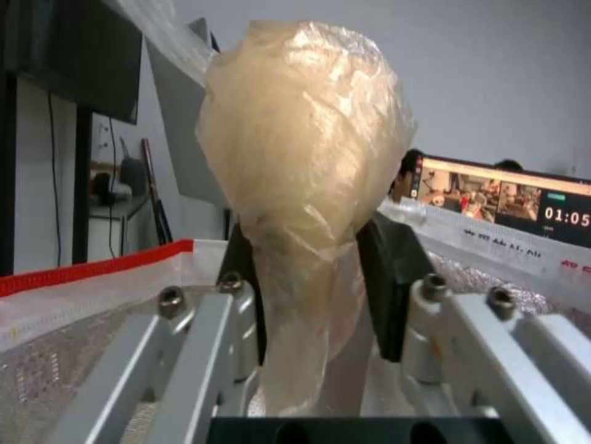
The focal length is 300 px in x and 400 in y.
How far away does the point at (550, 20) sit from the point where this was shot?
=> 3.221 metres.
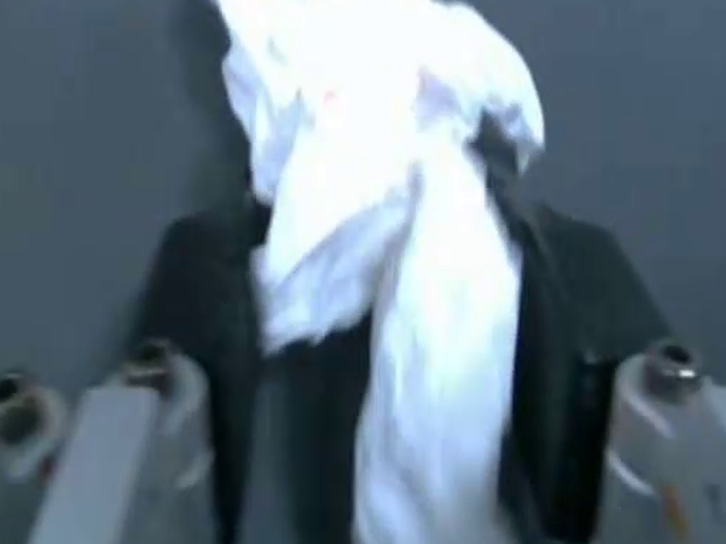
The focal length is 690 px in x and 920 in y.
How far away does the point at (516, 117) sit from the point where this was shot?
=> 0.135 metres.
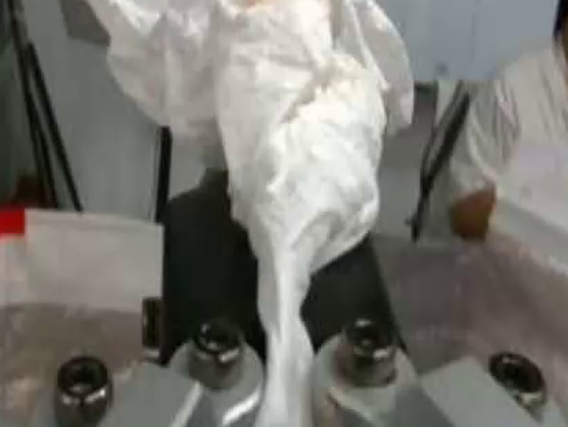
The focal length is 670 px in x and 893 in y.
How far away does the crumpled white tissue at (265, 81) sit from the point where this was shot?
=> 0.134 metres.
